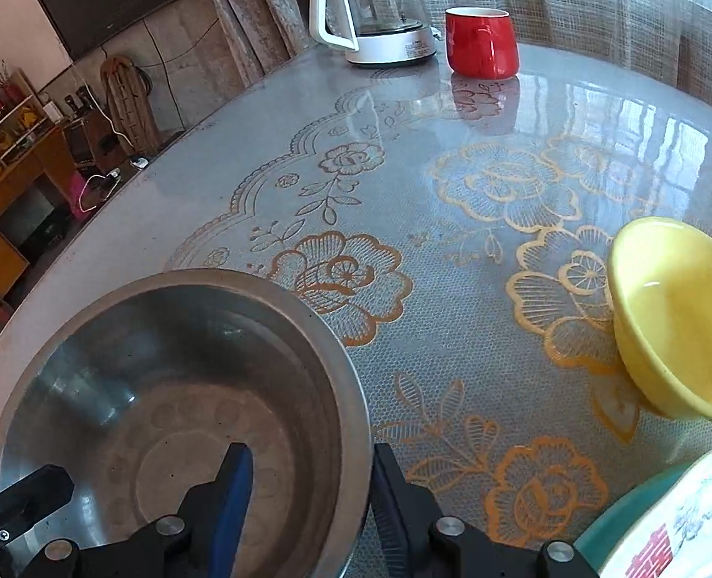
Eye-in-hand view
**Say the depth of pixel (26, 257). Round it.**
197 cm

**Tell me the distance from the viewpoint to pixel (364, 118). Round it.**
36 cm

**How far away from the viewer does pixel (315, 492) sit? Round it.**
13 cm

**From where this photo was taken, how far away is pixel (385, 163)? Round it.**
30 cm

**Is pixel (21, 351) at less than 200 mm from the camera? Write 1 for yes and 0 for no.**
0

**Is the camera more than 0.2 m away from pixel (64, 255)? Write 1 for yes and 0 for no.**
1

